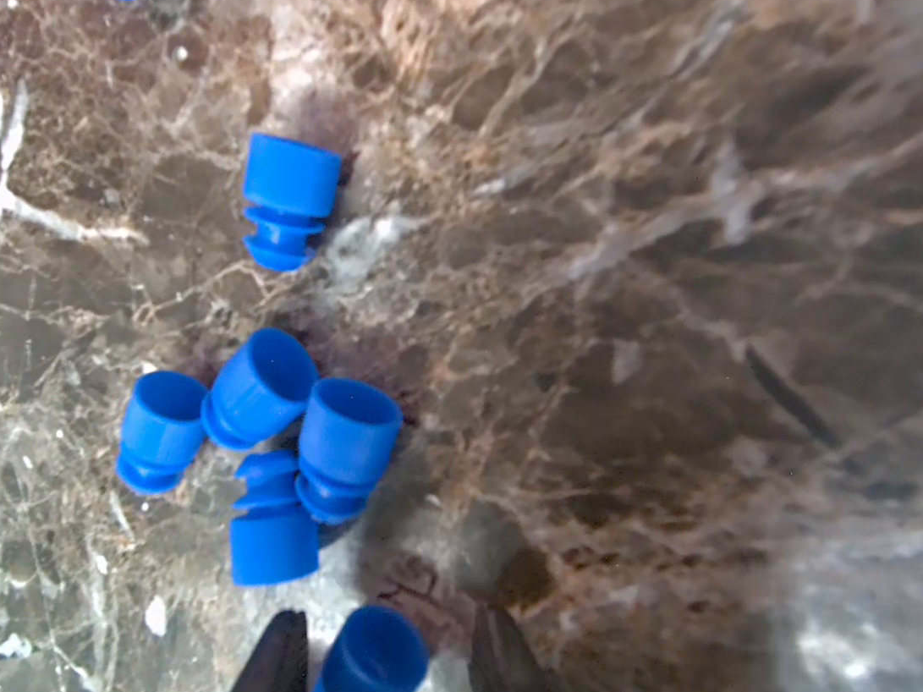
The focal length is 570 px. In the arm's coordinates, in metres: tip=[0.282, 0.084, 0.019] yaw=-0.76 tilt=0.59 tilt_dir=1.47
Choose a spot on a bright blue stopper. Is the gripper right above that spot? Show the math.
Bright blue stopper: pixel (375, 667)
Spot straight below the gripper: (384, 637)
Error right in the image ≈ 0.000 m
Error up in the image ≈ -0.003 m
Image right, in the arm's axes = (cos(yaw), sin(yaw)) = (cos(-0.76), sin(-0.76)) = (0.725, -0.689)
Image up, in the arm's axes = (-sin(yaw), cos(yaw)) = (0.689, 0.725)
Move = error right × image right + error up × image up = 0.000 × (0.725, -0.689) + (-0.003) × (0.689, 0.725) = (-0.002, -0.002) m
Target = tip + move = (0.282, 0.084) + (-0.002, -0.002) = (0.280, 0.082) m
Distance to move = √((-0.002)² + (-0.002)²) = 0.003 m
Lined up (within 0.02 m)? 0.003 < 0.02, so yes
